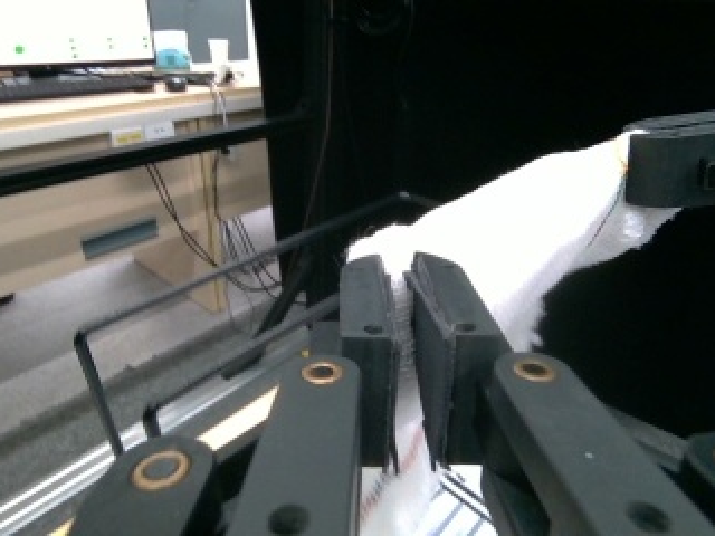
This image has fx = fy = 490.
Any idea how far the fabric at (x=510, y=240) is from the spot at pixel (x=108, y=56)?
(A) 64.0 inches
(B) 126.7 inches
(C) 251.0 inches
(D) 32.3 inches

A

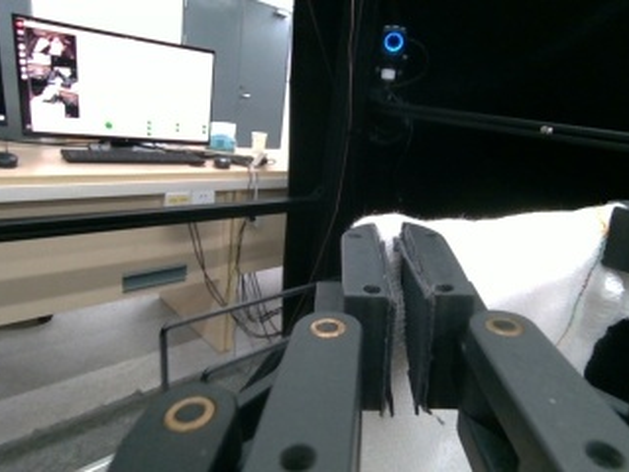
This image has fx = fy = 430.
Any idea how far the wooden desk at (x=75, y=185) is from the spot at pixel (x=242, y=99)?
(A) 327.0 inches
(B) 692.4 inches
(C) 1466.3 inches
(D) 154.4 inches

D

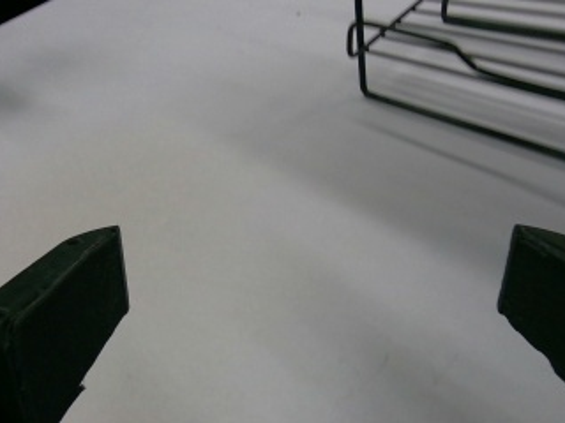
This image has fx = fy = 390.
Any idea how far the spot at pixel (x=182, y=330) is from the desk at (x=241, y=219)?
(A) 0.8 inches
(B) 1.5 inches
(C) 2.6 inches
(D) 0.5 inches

C

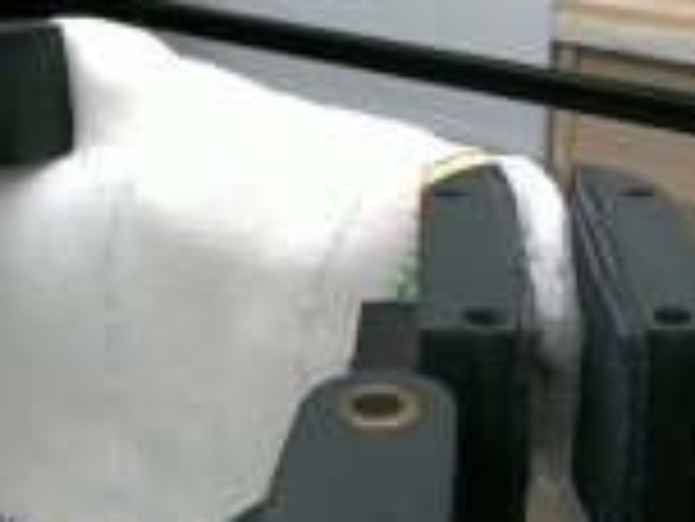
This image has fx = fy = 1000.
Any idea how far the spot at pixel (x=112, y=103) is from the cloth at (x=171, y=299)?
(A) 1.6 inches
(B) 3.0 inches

A

